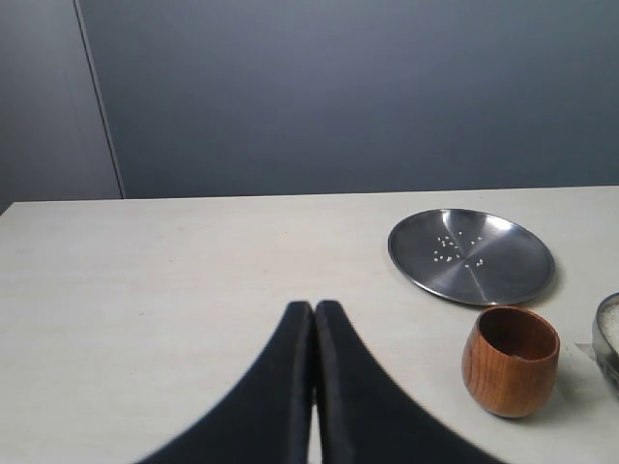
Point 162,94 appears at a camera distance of 96.9 centimetres.
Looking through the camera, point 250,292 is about 56.8 centimetres away.
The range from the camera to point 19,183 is 103.6 centimetres.
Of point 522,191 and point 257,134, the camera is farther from point 257,134.
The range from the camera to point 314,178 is 106.4 centimetres.
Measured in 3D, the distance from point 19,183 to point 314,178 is 63.7 centimetres.
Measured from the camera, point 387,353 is 48.4 centimetres away.
